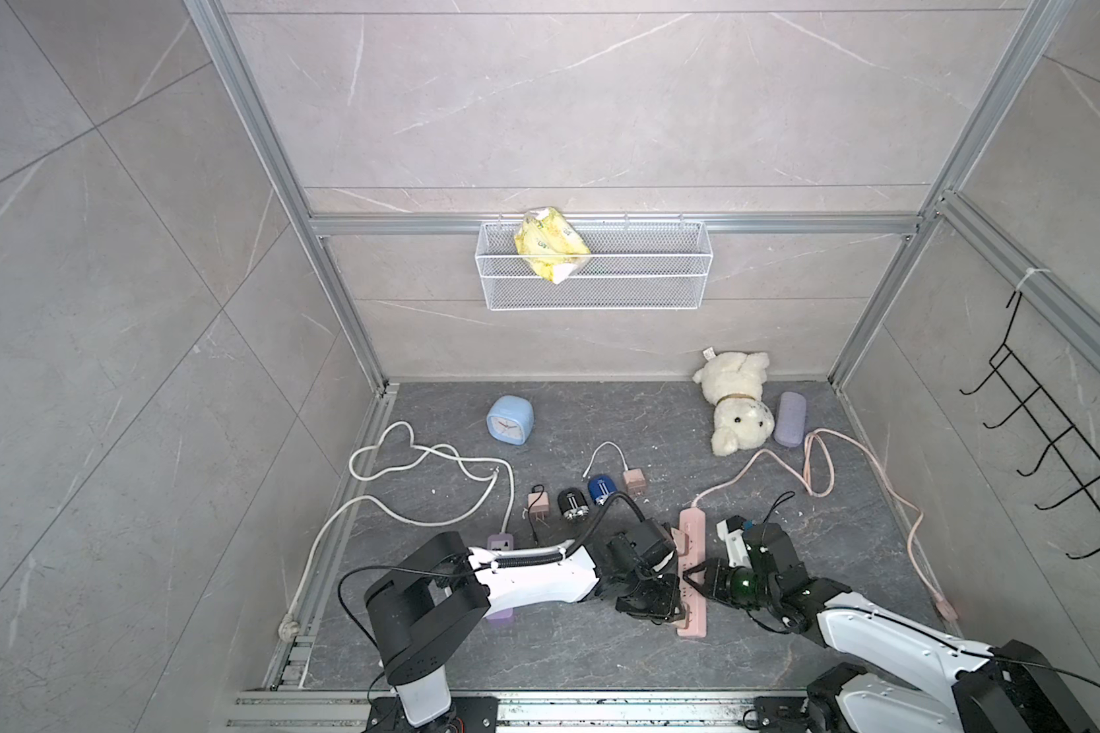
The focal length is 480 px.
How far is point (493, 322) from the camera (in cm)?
114.1
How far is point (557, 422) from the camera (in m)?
1.151
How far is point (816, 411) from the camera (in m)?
1.173
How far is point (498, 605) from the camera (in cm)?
48.8
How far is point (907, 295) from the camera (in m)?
1.030
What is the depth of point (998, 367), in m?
0.786
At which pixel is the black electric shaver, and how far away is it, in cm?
(573, 505), 96.5 cm
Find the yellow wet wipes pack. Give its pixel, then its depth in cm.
(546, 237), 88.2 cm
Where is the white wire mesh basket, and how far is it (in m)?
(659, 262), 0.919 m
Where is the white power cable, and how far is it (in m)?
(463, 461), 1.064 m
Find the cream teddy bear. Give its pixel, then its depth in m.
(742, 417), 1.051 m
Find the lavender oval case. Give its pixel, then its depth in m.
(790, 429), 1.096 m
